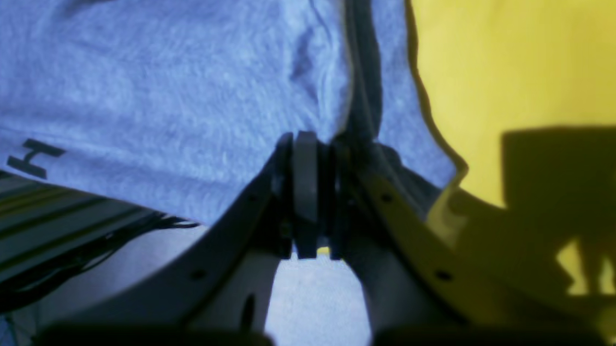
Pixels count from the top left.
### From the camera, how far is pixel (272, 197)?
8.9 centimetres

### Quick one: depth of pixel (546, 100)?
10.5 centimetres

### Find the depth of pixel (338, 202).
9.4 centimetres

### Compare pixel (509, 91) with pixel (235, 237): which one is closer to the camera?
pixel (235, 237)

